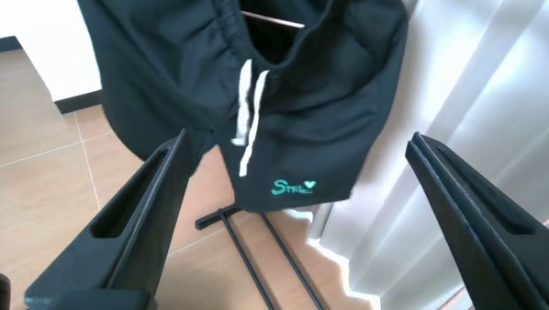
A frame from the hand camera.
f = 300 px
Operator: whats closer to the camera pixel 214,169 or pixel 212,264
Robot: Pixel 212,264
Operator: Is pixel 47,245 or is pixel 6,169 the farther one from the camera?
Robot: Pixel 6,169
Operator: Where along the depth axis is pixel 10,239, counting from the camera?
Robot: 1.2 m
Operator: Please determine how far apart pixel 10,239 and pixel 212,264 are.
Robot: 0.8 m
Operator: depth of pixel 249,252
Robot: 1.3 m
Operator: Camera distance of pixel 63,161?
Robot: 1.4 m
